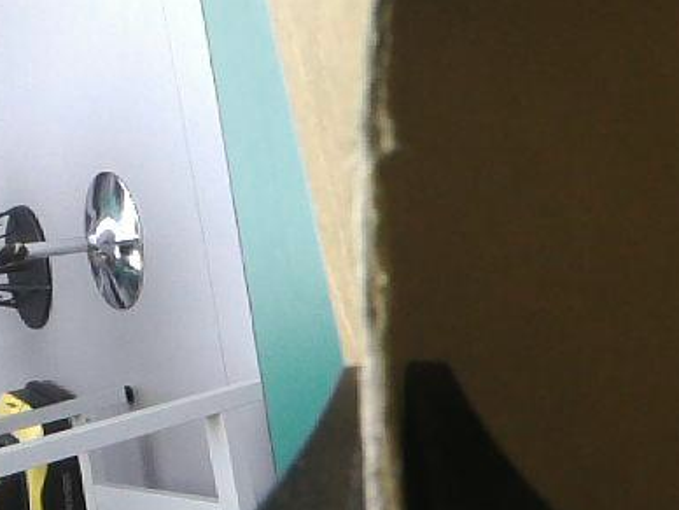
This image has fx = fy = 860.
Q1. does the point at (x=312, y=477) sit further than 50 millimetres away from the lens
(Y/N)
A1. Y

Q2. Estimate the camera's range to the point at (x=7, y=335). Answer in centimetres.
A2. 299.8 centimetres

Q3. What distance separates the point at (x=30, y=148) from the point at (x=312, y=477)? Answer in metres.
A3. 2.709 metres

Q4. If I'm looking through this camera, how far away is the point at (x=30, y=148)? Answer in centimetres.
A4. 261.8 centimetres

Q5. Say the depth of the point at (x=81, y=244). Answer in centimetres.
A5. 236.6 centimetres

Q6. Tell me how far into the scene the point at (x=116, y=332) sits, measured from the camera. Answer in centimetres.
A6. 231.2 centimetres

